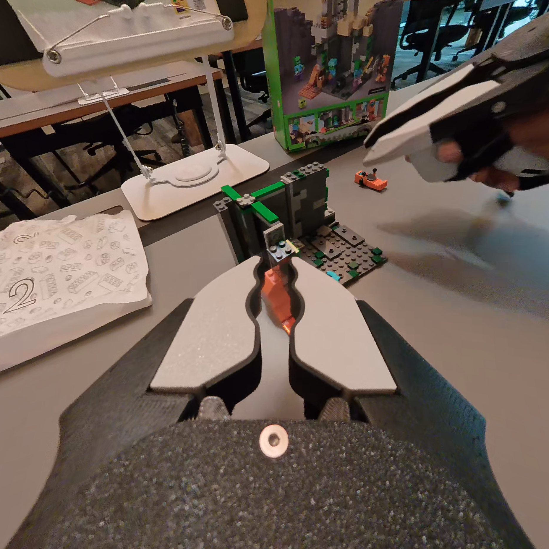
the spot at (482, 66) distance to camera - 18.0cm.
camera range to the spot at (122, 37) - 25.7cm.
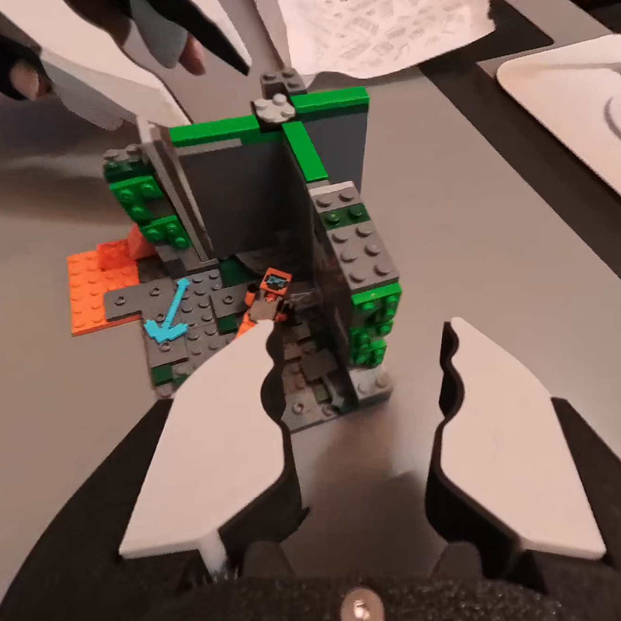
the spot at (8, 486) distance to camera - 16.2cm.
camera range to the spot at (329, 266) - 13.7cm.
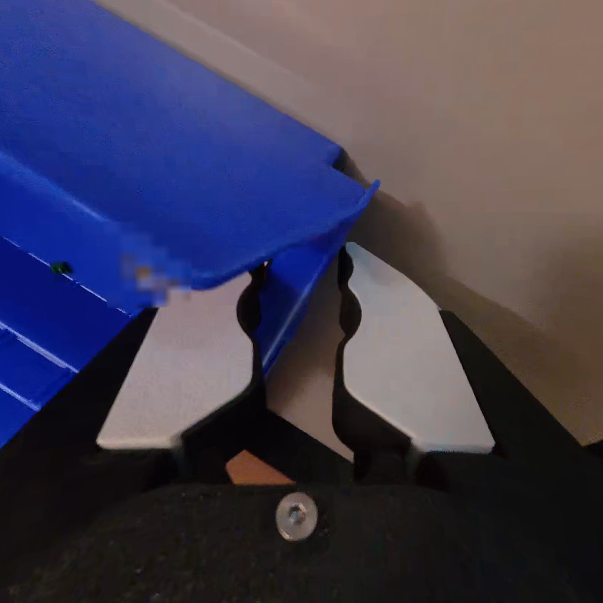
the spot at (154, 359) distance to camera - 7.9cm.
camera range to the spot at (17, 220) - 23.7cm.
